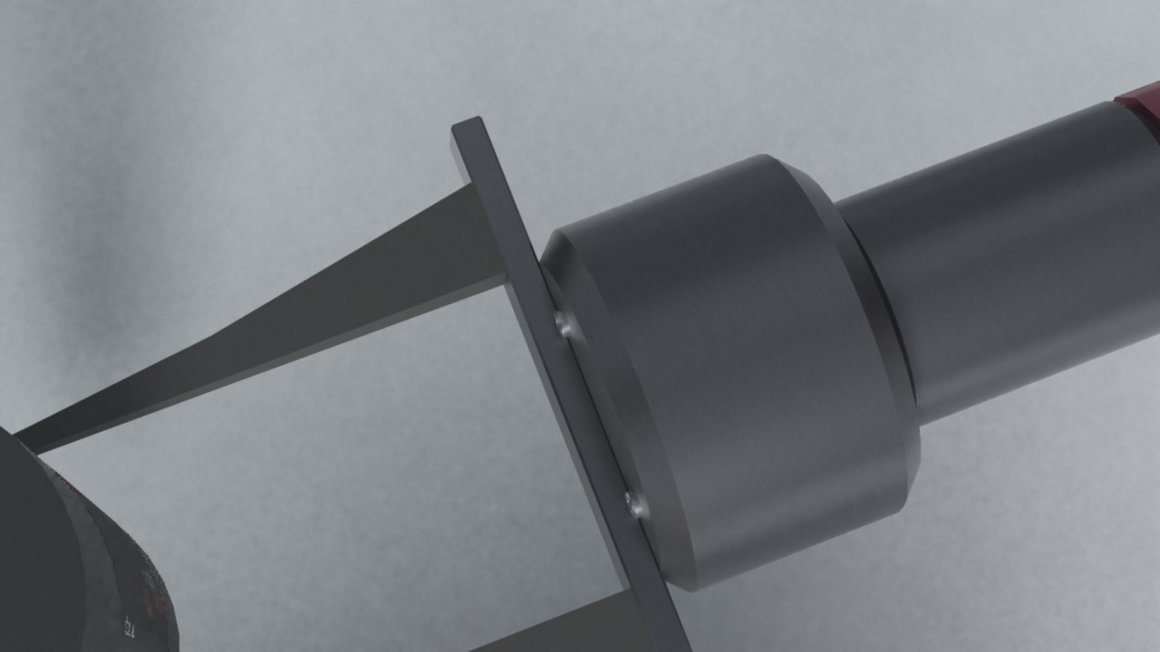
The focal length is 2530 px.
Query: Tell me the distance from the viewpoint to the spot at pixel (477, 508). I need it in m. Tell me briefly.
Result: It's roughly 0.621 metres from the lens.
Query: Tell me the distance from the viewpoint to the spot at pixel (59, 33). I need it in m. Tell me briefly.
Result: It's roughly 0.632 metres from the lens.
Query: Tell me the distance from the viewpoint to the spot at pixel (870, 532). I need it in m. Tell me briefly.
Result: It's roughly 0.620 metres from the lens.
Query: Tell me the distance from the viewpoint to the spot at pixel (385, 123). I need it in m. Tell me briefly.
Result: It's roughly 0.630 metres from the lens.
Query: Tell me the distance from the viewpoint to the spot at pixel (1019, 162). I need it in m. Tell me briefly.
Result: It's roughly 0.448 metres from the lens.
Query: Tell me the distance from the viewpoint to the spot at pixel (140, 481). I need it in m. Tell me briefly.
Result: It's roughly 0.622 metres from the lens.
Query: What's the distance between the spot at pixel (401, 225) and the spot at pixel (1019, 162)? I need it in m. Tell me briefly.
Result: Looks like 0.110 metres.
